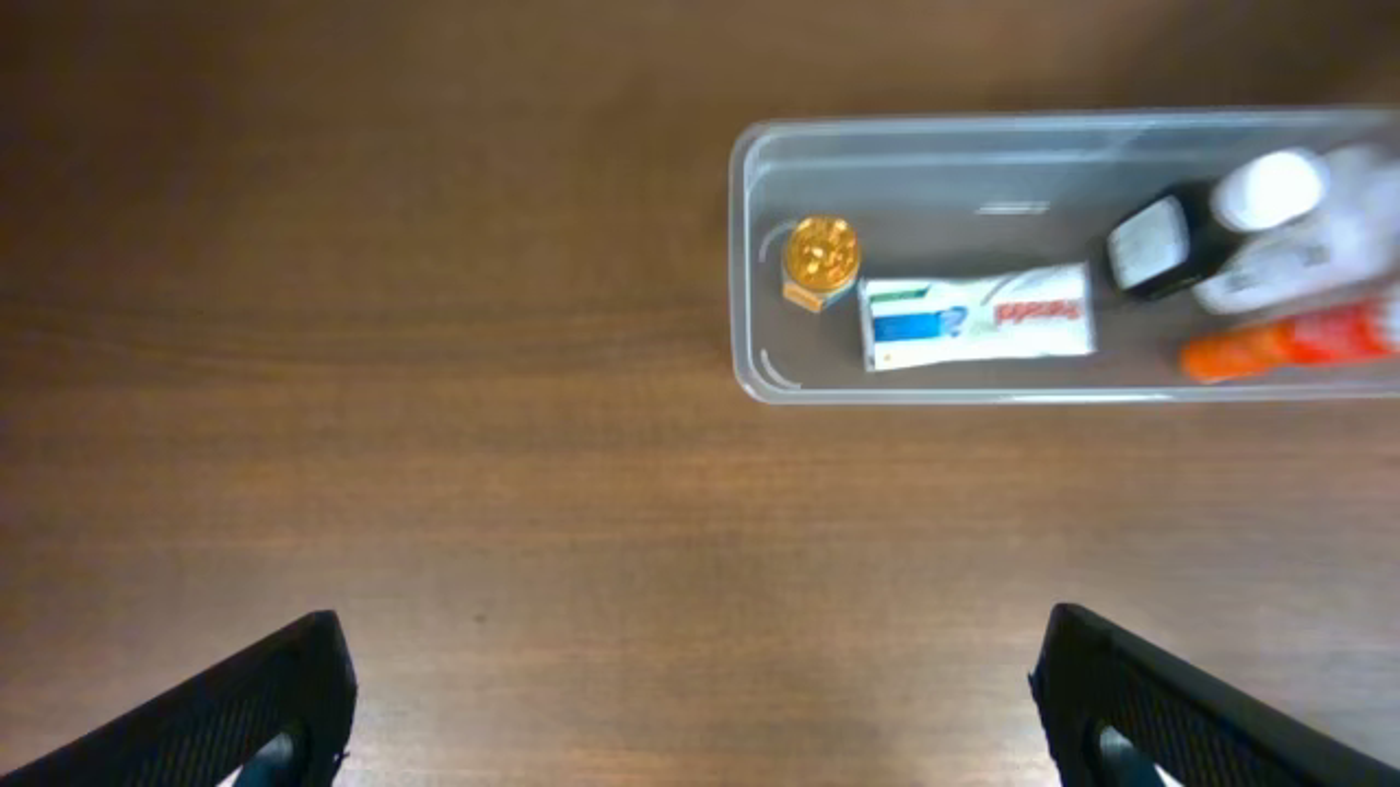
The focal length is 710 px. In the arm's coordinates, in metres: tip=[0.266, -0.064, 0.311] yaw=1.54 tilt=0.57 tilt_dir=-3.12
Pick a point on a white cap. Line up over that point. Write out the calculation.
White cap: pixel (1272, 189)
Where the gripper would land: (718, 515)
Gap right in the image ≈ 0.243 m
Gap up in the image ≈ 0.150 m
Image right, in the arm's axes = (cos(yaw), sin(yaw)) = (cos(1.54), sin(1.54)) = (0.031, 1.000)
Image up, in the arm's axes = (-sin(yaw), cos(yaw)) = (-1.000, 0.031)
Move = gap right × image right + gap up × image up = 0.243 × (0.031, 1.000) + 0.150 × (-1.000, 0.031) = (-0.142, 0.248) m
Goal = tip + move = (0.266, -0.064) + (-0.142, 0.248) = (0.124, 0.184) m
Length of the move = √((-0.142)² + 0.248²) = 0.286 m
Lined up already (within 0.02 m)? 0.286 ≥ 0.02, so no
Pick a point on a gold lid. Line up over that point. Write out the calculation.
Gold lid: pixel (823, 250)
Where the gripper would land: (718, 515)
Gap right in the image ≈ 0.056 m
Gap up in the image ≈ 0.144 m
Image right, in the arm's axes = (cos(yaw), sin(yaw)) = (cos(1.54), sin(1.54)) = (0.031, 1.000)
Image up, in the arm's axes = (-sin(yaw), cos(yaw)) = (-1.000, 0.031)
Move = gap right × image right + gap up × image up = 0.056 × (0.031, 1.000) + 0.144 × (-1.000, 0.031) = (-0.142, 0.060) m
Goal = tip + move = (0.266, -0.064) + (-0.142, 0.060) = (0.124, -0.004) m
Length of the move = √((-0.142)² + 0.060²) = 0.154 m
Lined up already (within 0.02 m)? 0.154 ≥ 0.02, so no
